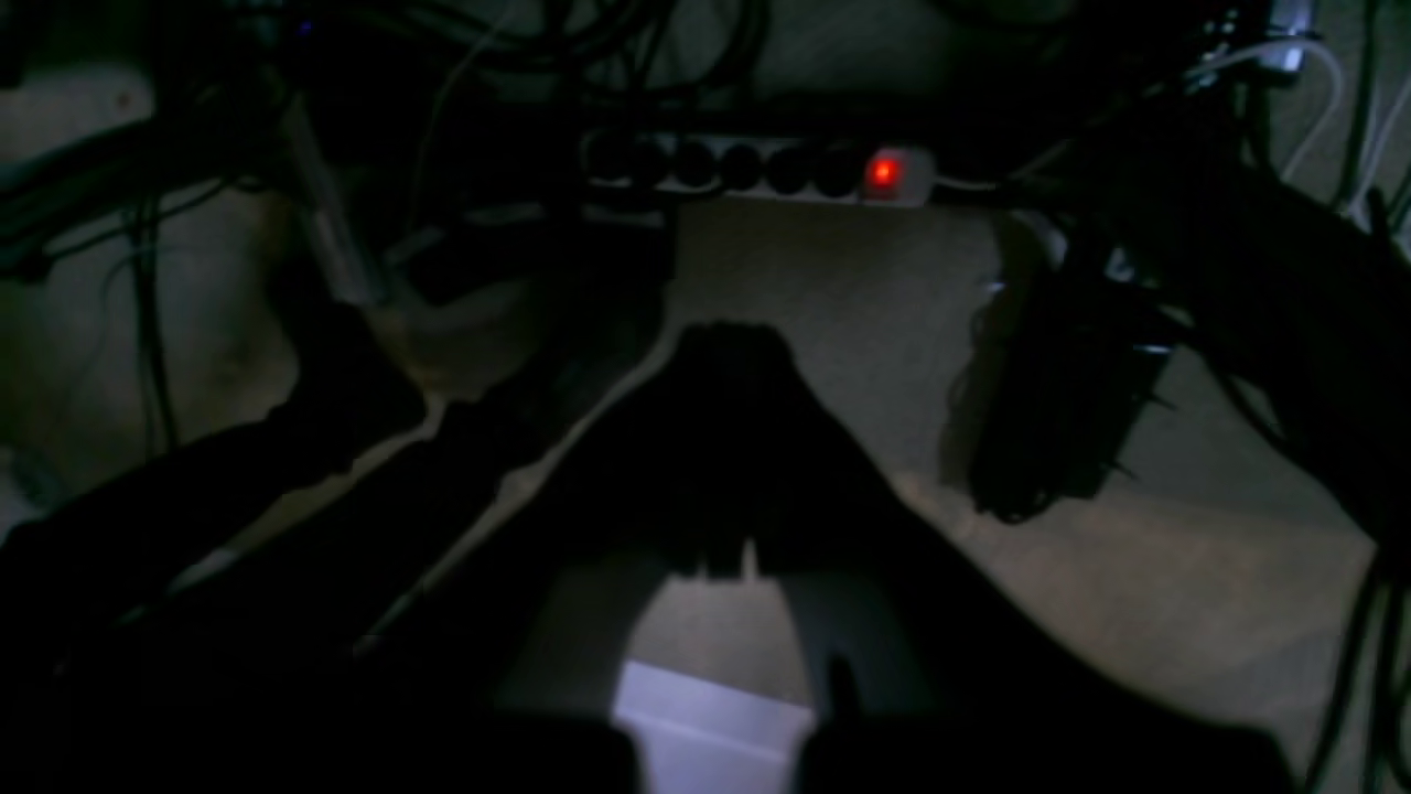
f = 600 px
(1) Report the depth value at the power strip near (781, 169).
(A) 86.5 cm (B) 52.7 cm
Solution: B
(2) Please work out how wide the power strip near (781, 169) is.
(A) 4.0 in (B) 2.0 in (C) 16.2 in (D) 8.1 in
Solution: B
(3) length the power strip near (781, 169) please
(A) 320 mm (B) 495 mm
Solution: A
